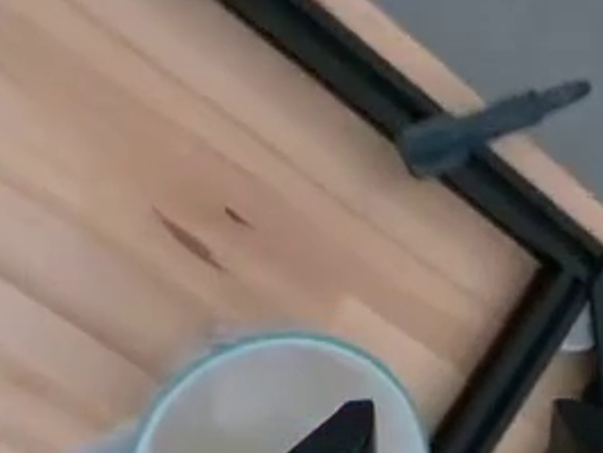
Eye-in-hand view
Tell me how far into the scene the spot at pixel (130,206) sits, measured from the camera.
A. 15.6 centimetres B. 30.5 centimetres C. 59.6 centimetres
B

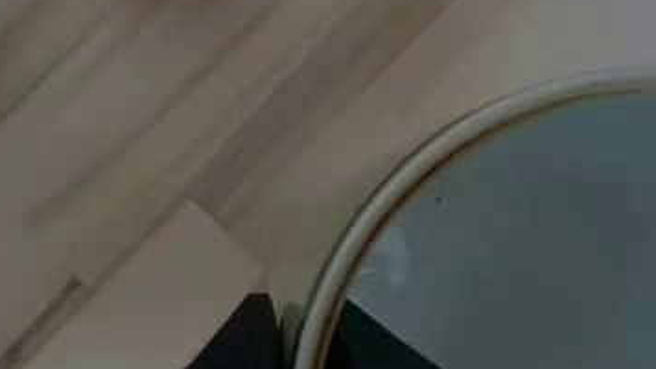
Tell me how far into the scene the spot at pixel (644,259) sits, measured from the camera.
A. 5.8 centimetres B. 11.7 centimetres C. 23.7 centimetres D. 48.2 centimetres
B

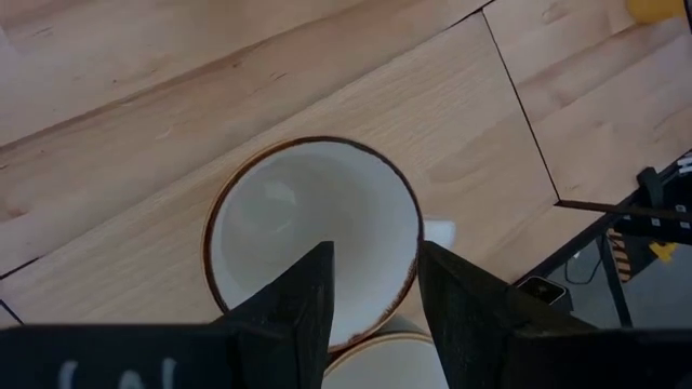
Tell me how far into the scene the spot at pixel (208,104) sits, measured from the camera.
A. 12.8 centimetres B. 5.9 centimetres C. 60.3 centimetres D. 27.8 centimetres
D

